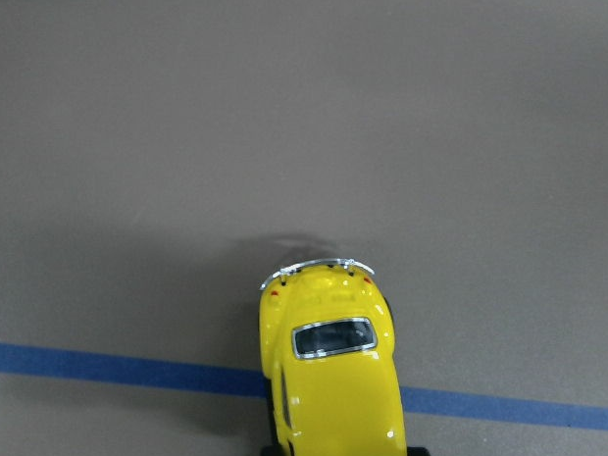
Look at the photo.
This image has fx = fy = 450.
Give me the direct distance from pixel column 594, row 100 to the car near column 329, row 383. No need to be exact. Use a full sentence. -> The real-world distance between pixel column 594, row 100 and the car near column 329, row 383 is approximately 17 cm.
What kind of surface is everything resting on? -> It is a plain, flat grey surface with a blue stripe running across it.
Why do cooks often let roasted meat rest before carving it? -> Resting lets the juices settle back into the meat, so less runs out when it is sliced.
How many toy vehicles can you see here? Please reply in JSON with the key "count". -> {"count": 1}
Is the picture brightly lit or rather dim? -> It is rather dim, with soft shadows and slightly darker areas around the scene.
